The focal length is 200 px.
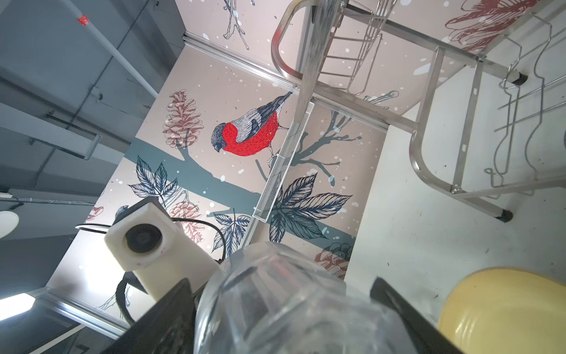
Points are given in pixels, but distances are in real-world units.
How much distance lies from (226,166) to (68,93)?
2.711 m

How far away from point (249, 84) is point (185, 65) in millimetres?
287

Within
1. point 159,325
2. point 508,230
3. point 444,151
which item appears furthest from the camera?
point 444,151

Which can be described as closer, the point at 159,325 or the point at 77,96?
the point at 159,325

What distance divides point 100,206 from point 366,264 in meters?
0.949

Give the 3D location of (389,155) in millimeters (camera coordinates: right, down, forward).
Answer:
(374, -60, 692)

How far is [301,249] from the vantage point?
0.753 metres

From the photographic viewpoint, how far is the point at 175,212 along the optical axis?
75.5cm

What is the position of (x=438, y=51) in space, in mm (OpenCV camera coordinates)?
(263, -193, 333)

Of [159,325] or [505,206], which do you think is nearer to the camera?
[159,325]

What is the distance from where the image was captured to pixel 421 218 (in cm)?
43.8

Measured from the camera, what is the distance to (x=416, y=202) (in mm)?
471

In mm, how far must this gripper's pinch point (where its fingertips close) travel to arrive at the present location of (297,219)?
693

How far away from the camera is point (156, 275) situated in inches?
5.83

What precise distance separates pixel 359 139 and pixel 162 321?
2.882 feet

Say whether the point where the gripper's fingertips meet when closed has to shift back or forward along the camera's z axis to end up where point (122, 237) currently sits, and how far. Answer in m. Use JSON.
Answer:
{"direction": "forward", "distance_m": 0.035}

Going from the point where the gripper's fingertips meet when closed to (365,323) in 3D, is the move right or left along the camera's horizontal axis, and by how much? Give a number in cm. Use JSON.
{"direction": "right", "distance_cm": 2.5}

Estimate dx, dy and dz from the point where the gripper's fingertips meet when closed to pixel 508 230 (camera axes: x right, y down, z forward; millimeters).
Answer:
(312, 22, 178)

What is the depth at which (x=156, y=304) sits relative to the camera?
0.076 meters

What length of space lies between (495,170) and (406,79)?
428 millimetres

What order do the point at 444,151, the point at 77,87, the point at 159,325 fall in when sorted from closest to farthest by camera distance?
the point at 159,325 < the point at 444,151 < the point at 77,87

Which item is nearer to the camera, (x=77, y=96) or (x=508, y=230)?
(x=508, y=230)

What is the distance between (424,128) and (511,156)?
0.472ft

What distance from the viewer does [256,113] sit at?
0.845m

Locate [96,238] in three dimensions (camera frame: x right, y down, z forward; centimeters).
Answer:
(-66.9, 21.8, 71.4)

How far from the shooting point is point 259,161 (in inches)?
31.89

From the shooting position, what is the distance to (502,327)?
213mm
